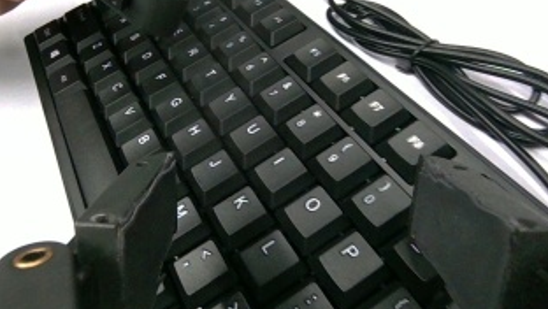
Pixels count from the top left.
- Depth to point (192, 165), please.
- 14.3 cm.
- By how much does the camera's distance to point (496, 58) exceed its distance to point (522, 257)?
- 9.1 cm.
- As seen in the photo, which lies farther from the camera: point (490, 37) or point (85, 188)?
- Point (490, 37).
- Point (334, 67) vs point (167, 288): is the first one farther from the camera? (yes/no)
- Yes.
